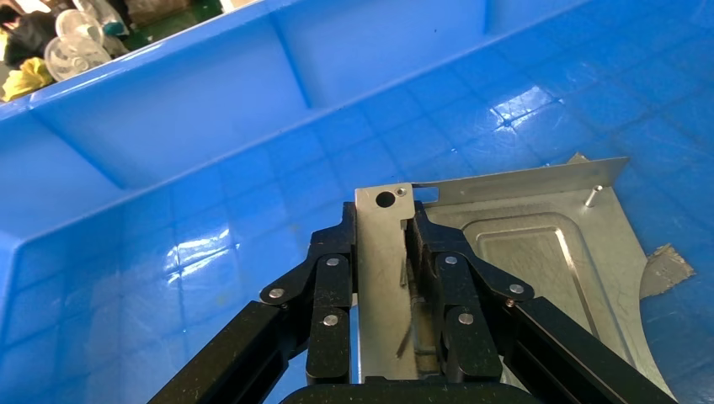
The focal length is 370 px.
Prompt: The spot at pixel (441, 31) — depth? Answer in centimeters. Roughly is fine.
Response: Around 36 centimeters.

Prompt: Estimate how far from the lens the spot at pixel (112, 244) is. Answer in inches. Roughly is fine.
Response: Around 14 inches.

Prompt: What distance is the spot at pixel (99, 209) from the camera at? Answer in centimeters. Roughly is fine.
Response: Around 38 centimeters.

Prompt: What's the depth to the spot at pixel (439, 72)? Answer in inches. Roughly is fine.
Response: Around 15 inches.

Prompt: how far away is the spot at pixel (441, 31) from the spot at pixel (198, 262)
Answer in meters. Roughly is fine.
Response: Around 0.32 meters.

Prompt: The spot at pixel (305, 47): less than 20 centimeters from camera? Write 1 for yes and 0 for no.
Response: 0

